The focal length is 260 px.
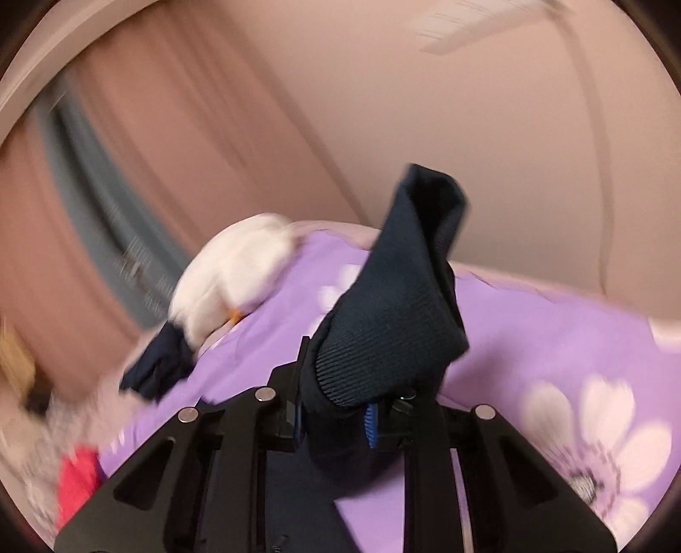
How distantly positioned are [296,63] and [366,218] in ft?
3.169

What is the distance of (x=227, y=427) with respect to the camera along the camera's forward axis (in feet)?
0.198

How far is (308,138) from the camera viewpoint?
1286mm

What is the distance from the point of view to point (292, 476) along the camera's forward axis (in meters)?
0.273

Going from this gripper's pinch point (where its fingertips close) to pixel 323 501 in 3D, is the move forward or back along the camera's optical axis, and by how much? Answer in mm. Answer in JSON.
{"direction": "forward", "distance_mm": 107}

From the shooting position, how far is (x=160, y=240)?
1.092 m

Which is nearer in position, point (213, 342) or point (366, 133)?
point (213, 342)

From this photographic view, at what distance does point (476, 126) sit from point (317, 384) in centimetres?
75.3

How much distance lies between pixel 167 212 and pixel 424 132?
1.183 metres

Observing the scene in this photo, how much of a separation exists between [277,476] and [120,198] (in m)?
1.370

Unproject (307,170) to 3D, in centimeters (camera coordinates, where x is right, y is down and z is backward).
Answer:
(-16.1, -57.8, -133.2)

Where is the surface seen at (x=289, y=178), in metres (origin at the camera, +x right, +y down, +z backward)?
(-0.251, -0.525, -1.304)

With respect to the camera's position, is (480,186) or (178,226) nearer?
(480,186)

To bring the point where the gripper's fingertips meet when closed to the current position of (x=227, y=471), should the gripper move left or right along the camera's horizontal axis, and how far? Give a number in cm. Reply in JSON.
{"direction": "left", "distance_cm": 2.7}

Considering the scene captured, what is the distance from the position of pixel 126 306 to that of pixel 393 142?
1480 millimetres

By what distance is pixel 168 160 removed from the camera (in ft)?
3.304

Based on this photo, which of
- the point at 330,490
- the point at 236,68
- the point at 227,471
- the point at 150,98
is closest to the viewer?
the point at 227,471

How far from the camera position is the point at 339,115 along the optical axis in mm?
991

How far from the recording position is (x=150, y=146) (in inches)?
36.97

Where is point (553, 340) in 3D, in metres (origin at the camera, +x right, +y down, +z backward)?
(0.268, 0.079, -0.235)

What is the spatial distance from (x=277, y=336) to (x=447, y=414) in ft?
1.927

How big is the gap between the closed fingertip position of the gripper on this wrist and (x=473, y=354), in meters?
0.256

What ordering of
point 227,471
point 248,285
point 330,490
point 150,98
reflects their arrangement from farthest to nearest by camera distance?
point 150,98
point 248,285
point 330,490
point 227,471

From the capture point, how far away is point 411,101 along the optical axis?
659 millimetres

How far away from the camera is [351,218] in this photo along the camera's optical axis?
1515 millimetres

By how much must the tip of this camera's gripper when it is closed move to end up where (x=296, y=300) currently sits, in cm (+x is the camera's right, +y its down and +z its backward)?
(-10.4, 2.2, -53.3)

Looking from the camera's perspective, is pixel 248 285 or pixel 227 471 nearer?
pixel 227 471
